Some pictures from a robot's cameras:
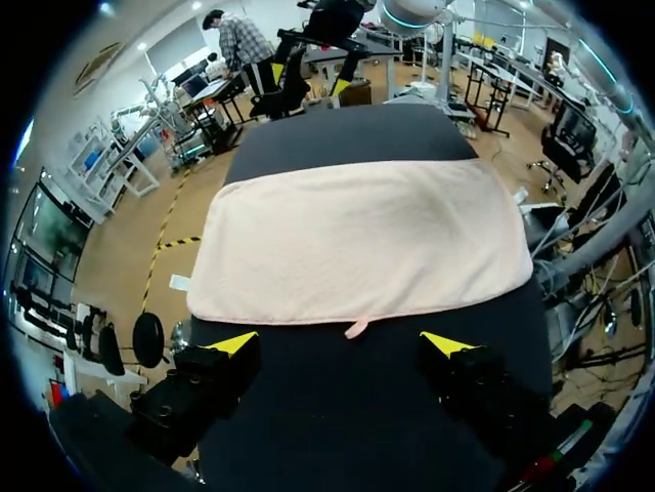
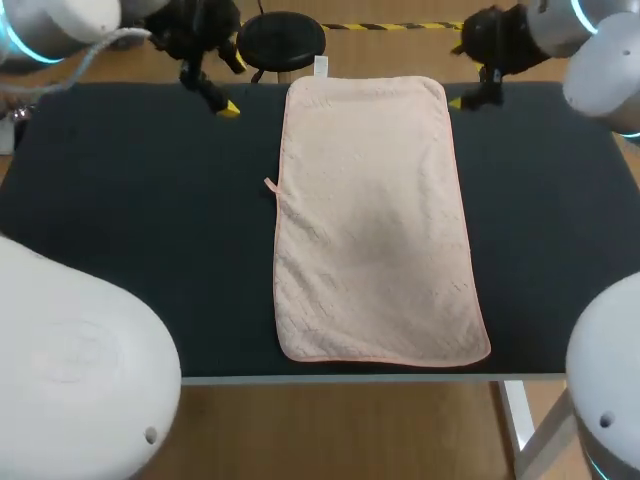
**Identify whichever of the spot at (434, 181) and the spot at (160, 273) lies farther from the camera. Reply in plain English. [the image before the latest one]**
The spot at (160, 273), by depth.

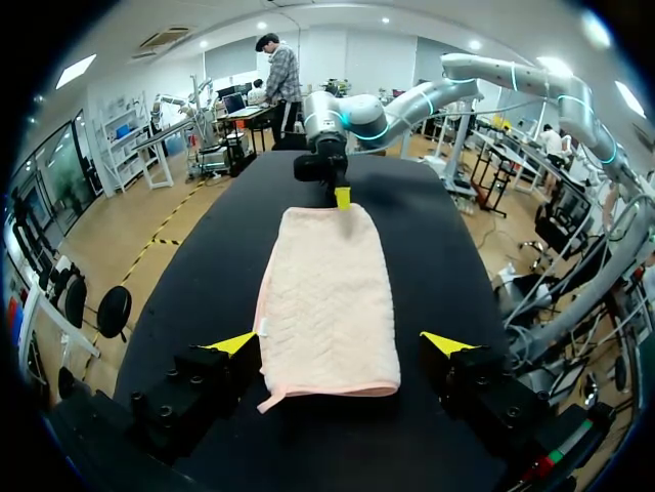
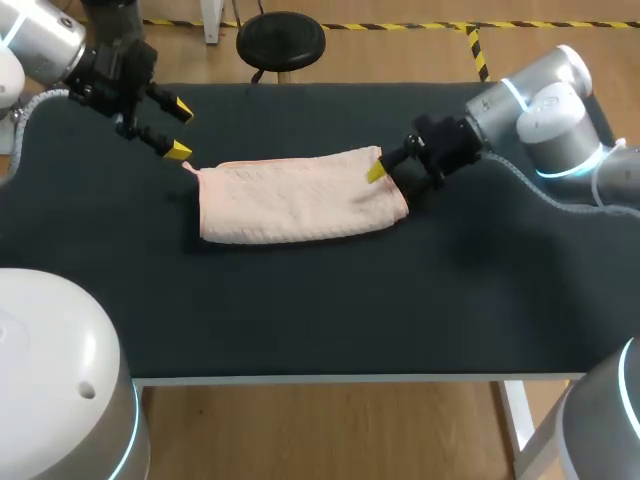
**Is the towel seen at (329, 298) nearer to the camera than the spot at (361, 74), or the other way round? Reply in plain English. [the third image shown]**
That's the towel seen at (329, 298).

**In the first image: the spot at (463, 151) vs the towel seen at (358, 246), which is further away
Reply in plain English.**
Probably the spot at (463, 151).

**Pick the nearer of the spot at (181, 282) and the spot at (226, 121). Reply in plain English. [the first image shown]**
The closer one is the spot at (181, 282).

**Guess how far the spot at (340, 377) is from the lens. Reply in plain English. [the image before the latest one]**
215 millimeters or so.

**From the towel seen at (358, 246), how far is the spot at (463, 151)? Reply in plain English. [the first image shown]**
approx 394 millimeters

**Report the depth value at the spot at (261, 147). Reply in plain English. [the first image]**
I'd estimate 550 millimeters.

